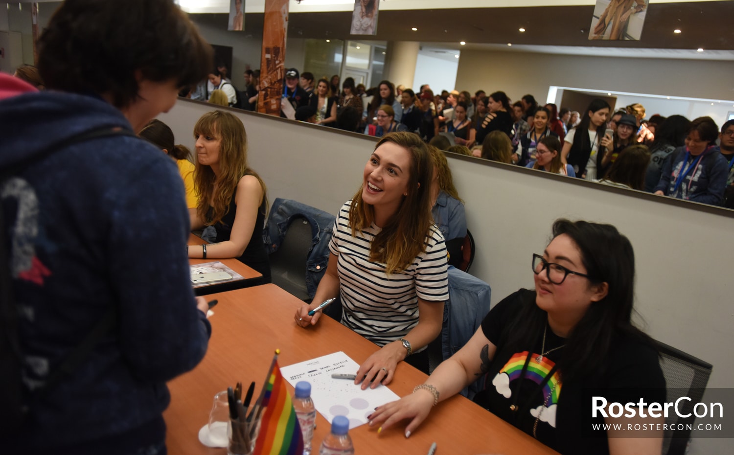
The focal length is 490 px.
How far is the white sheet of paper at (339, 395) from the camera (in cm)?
130.8
